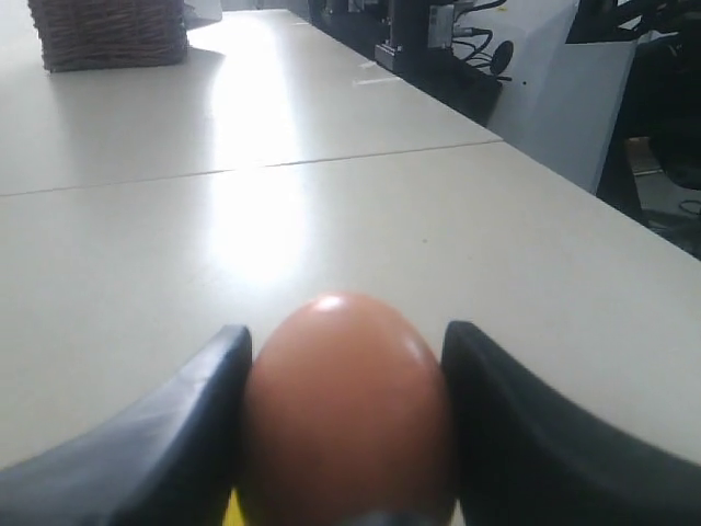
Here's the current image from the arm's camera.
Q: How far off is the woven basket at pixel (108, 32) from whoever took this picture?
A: Depth: 35.1 inches.
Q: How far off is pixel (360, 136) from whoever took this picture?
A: Depth: 22.3 inches.
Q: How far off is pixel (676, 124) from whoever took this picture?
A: Depth: 55.8 inches.
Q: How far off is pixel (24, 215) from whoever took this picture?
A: Depth: 16.4 inches.
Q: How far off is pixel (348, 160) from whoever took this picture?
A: Depth: 19.9 inches.
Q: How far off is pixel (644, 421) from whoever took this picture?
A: Depth: 9.2 inches.
